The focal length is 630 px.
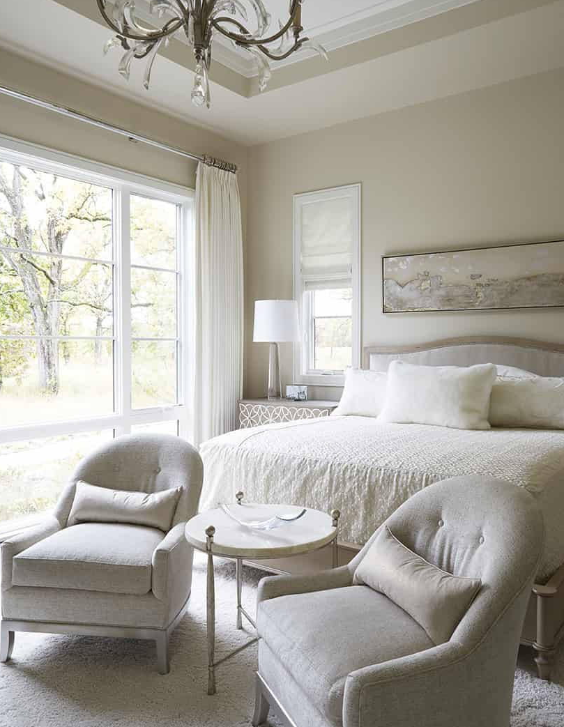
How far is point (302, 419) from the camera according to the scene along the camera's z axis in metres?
4.74

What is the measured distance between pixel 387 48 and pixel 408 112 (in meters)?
1.00

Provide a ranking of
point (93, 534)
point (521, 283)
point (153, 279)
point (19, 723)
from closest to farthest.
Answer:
1. point (19, 723)
2. point (93, 534)
3. point (521, 283)
4. point (153, 279)

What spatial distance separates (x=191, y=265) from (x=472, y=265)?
2230 millimetres

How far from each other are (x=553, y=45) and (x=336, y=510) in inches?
121

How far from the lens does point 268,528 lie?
236cm

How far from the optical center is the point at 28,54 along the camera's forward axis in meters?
3.77

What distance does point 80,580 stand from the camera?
243 cm

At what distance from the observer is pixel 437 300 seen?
15.0ft

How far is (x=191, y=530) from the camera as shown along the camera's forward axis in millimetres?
2356

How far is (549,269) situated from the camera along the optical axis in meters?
4.07

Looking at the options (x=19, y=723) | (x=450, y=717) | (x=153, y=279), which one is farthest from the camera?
(x=153, y=279)

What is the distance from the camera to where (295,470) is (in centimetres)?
305

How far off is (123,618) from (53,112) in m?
3.16

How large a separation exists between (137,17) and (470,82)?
2.25 metres

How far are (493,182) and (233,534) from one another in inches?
127

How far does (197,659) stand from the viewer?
2.51 metres

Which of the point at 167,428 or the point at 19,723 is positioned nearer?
the point at 19,723

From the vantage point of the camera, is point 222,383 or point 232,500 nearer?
point 232,500

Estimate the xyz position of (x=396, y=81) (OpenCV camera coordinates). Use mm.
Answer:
(787, -1939, 4168)

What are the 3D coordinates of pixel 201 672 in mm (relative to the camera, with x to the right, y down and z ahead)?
(-295, 1137, 2420)

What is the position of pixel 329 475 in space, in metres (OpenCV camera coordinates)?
(0.22, 0.51, 2.94)

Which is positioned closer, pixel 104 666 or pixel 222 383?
pixel 104 666
